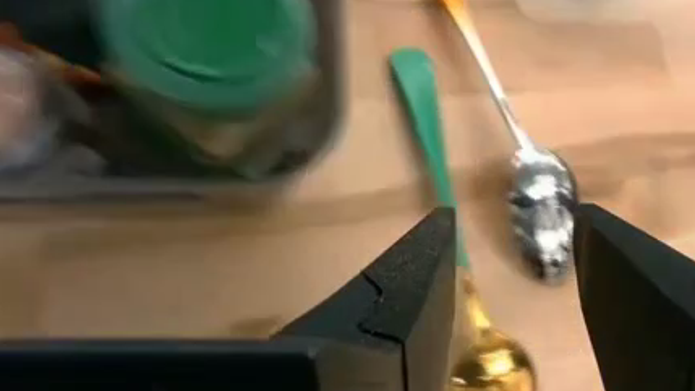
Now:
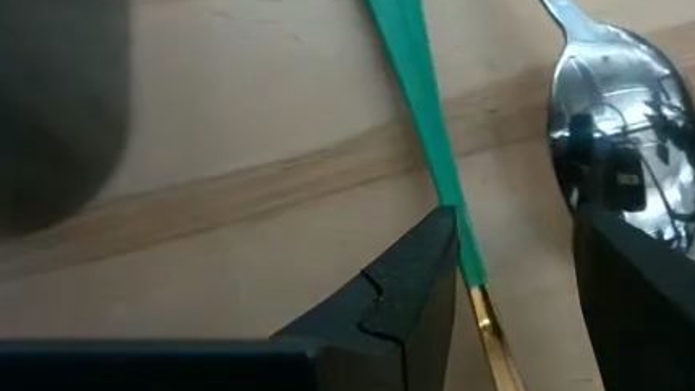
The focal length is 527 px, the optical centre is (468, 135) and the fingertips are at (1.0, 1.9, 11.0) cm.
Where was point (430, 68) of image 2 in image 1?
[443, 152]
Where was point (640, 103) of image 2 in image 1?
[551, 184]
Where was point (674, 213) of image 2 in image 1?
[565, 247]
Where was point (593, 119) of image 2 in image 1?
[529, 189]
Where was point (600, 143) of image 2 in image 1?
[531, 203]
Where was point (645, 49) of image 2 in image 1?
[554, 156]
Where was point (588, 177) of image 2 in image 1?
[525, 220]
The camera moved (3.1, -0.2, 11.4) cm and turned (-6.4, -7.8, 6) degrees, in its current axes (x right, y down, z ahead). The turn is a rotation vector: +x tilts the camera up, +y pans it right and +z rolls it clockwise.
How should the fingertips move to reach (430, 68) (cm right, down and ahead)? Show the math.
In image 1: (443, 152)
Lens distortion: small
Corrected for the turn = (443, 152) rotated by (6.4, 7.8, -6) degrees = (514, 92)
Parallax in x = 514 - 430 = 84 px
Pixels from centre = 514 - 468 = 46 px
Depth = (focal length * move right - pixels from centre * move ahead) / parallax = (527 * 3.1 - 46 * 11.4) / 84 = (1633.7 - 524.4) / 84 = 1109.3 / 84 = 13.2 cm
Right of the camera = (x - centre x) * depth / focal length = (430 - 468) * 13.2 / 527 = -1.0 cm
Down from the camera = (y - centre y) * depth / focal length = (68 - 135) * 13.2 / 527 = -1.7 cm
Offset = (right, down, depth) - fingertips = (-1.0, -1.7, 13.2) - (1.0, 1.9, 11.0) = (-2.0, -3.6, 2.2) cm
If I closed now, would that point be between the fingertips? no
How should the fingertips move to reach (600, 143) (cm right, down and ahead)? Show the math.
In image 1: (531, 203)
Lens distortion: small
Corrected for the turn = (531, 203) rotated by (6.4, 7.8, -6) degrees = (608, 134)
Parallax in y = 134 - 143 = -9 px, too small to triangulate
Depth ~ 11.4 cm
Right of the camera = (x - centre x) * depth / focal length = (600 - 468) * 11.4 / 527 = 2.9 cm
Down from the camera = (y - centre y) * depth / focal length = (143 - 135) * 11.4 / 527 = 0.2 cm
Offset = (right, down, depth) - fingertips = (2.9, 0.2, 11.4) - (1.0, 1.9, 11.0) = (1.9, -1.7, 0.4) cm
If I closed now, would that point be between the fingertips? maybe
